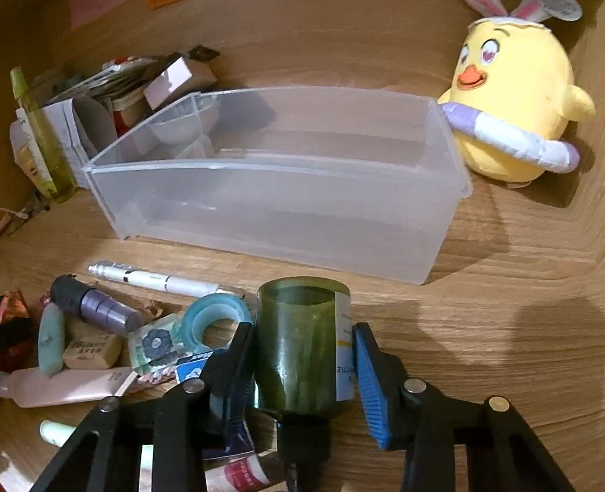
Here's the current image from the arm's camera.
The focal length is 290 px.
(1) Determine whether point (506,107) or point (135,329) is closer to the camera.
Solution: point (135,329)
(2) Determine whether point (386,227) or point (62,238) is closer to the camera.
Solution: point (386,227)
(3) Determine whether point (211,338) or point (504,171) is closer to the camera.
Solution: point (211,338)
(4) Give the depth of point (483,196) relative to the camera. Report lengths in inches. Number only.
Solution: 9.0
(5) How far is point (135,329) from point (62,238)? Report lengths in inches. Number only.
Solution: 8.1
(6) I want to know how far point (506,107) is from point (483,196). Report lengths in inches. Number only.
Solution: 3.5
